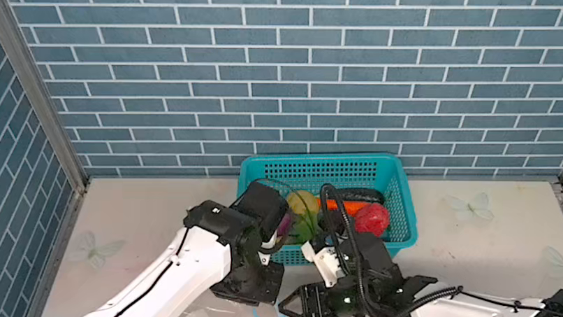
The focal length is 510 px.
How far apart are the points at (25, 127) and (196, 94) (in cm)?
35.2
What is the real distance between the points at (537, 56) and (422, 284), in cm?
59.7
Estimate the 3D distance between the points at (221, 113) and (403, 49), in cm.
40.5
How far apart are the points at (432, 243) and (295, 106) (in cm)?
41.9
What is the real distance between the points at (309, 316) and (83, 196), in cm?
70.9
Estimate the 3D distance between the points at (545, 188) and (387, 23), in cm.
57.5
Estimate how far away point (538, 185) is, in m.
1.228
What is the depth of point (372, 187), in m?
1.188
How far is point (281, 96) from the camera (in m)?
1.086
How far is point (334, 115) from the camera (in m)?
1.133
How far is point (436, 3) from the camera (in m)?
0.938
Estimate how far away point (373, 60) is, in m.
1.024
